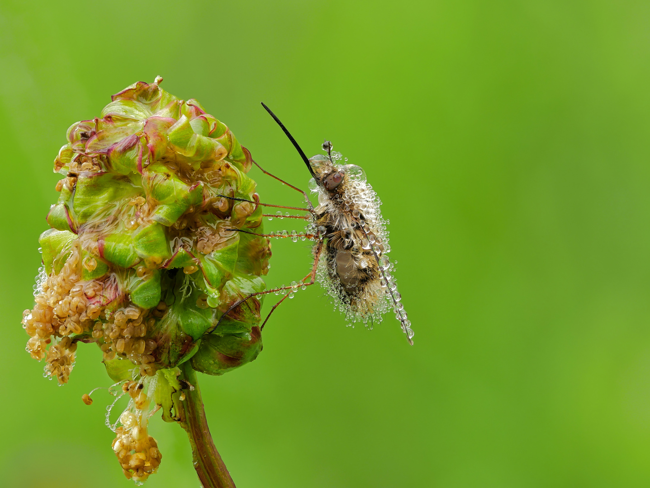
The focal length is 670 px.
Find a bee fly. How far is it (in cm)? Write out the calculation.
Pixel: (343, 241)
Edges: (264, 105), (371, 325)
Span in the image = √((371 - 264)² + (325 - 105)²) = 245 px
Real span ≈ 1.5 cm
Distance = focal length · real span / span in the image = 670 · 1.5 / 245 = 4.1 cm
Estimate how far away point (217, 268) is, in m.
0.028
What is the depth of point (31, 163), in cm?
4.9
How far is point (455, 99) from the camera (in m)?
0.053
